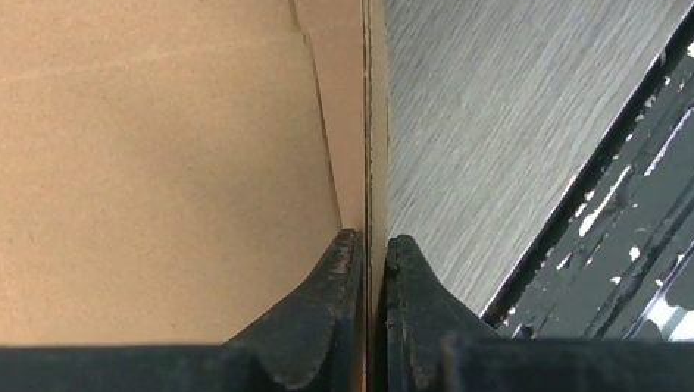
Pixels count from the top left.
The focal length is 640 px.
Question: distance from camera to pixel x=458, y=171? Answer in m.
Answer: 0.307 m

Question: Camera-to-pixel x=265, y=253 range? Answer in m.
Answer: 0.167 m

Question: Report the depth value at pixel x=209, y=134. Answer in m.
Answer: 0.164 m

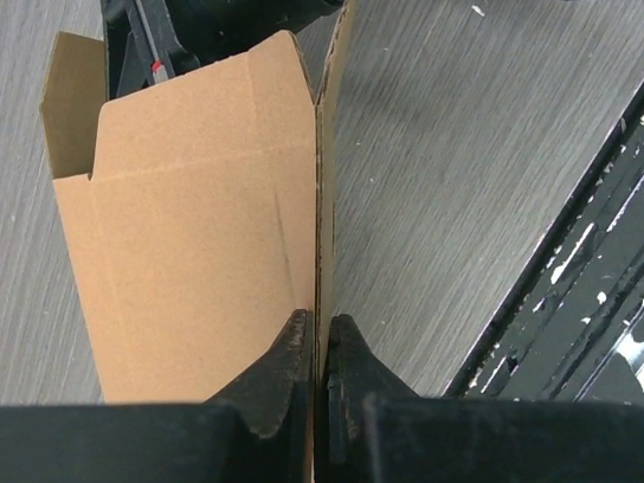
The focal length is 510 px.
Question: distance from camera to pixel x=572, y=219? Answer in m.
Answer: 0.297 m

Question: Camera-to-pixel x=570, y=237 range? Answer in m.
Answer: 0.297 m

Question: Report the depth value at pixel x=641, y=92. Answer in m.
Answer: 0.275 m

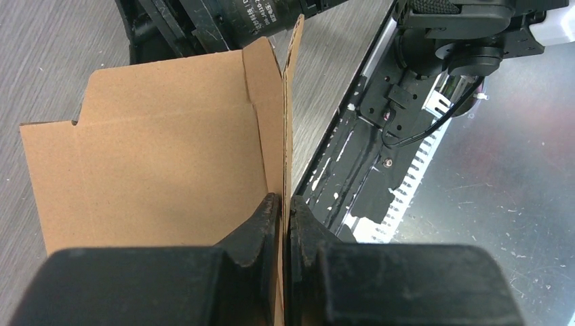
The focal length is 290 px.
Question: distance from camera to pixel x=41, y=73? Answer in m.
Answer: 0.266 m

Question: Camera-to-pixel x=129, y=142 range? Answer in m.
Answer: 0.172 m

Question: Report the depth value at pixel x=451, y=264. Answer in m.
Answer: 0.032 m

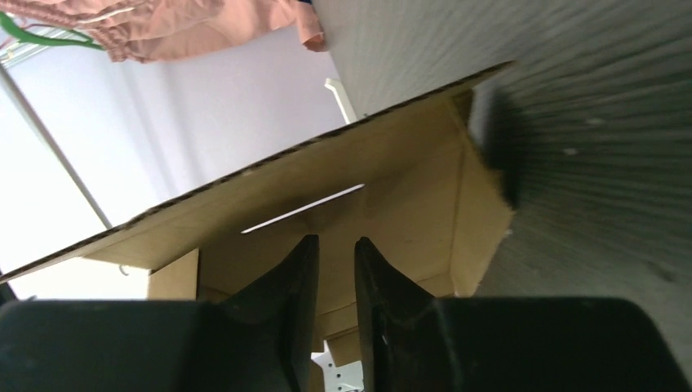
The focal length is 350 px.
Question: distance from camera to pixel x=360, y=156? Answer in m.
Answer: 0.101 m

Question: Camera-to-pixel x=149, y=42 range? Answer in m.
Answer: 0.693 m

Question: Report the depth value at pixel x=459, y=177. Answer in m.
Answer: 0.123 m

